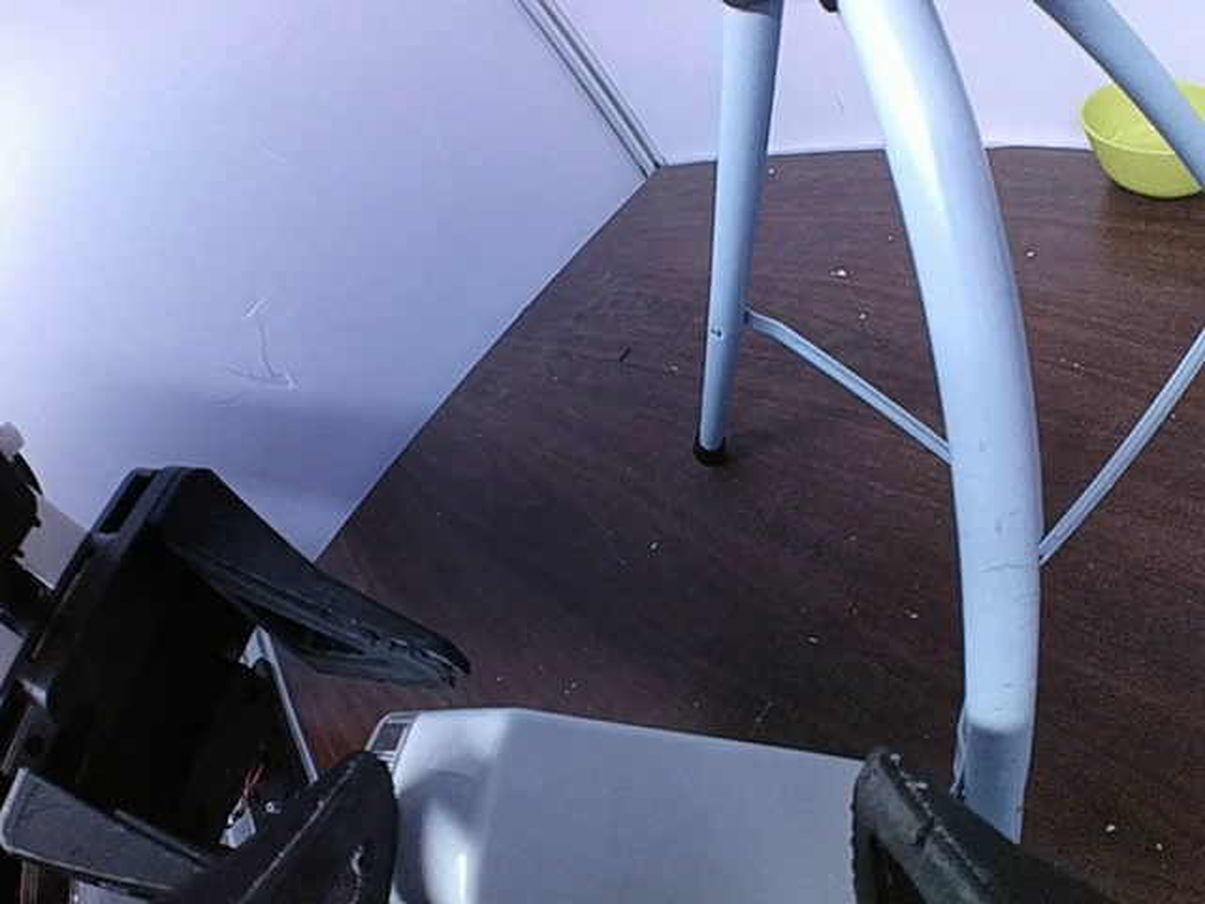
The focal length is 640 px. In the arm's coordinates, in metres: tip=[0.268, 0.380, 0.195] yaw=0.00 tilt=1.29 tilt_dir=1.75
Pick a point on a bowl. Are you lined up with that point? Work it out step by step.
Bowl: pixel (1132, 151)
Where the gripper would land, going straight down: (639, 797)
Error right in the image ≈ 0.292 m
Error up in the image ≈ 0.285 m
Image right, in the arm's axes = (cos(yaw), sin(yaw)) = (cos(0.00), sin(0.00)) = (1.000, 0.000)
Image up, in the arm's axes = (-sin(yaw), cos(yaw)) = (0.000, 1.000)
Move = error right × image right + error up × image up = 0.292 × (1.000, 0.000) + 0.285 × (0.000, 1.000) = (0.292, 0.285) m
Goal = tip + move = (0.268, 0.380) + (0.292, 0.285) = (0.560, 0.665) m
Distance to move = √(0.292² + 0.285²) = 0.408 m
Lined up (within 0.02 m)? 0.408 ≥ 0.02, so no
